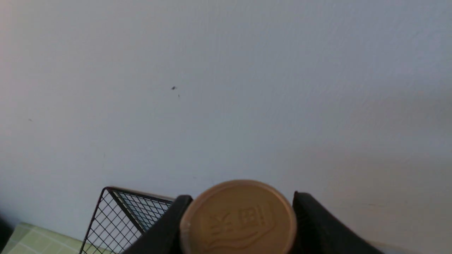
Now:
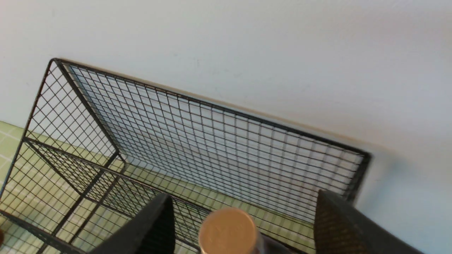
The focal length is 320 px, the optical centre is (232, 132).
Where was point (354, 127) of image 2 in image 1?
[360, 232]
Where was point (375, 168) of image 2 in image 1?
out of view
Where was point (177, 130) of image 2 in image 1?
hidden
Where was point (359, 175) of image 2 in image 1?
out of view
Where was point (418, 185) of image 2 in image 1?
out of view
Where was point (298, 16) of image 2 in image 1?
[274, 144]
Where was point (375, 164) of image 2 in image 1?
out of view
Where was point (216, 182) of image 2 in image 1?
out of view
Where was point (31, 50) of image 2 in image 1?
[90, 182]
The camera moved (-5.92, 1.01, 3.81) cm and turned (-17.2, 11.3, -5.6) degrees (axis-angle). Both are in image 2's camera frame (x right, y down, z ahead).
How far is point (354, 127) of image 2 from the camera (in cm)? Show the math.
Same point in image 1: (360, 232)
Lens distortion: small
Without the rotation = (360, 232) rotated by (17.2, -11.3, 5.6) degrees = (282, 138)
Shift in x = 282 − 354 = -72 px
Pixels from centre = 282 − 232 = 50 px
Depth = (focal length × move right − pixels from centre × move ahead) / shift = (320 × (-5.92) − 50 × 3.81) / (-72) = (-1894.4 − 190.5) / (-72) = -2084.9 / (-72) = 29.0 cm
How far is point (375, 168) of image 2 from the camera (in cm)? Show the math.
Same point in image 1: out of view, so can't triangulate
Depth ≈ 33.1 cm
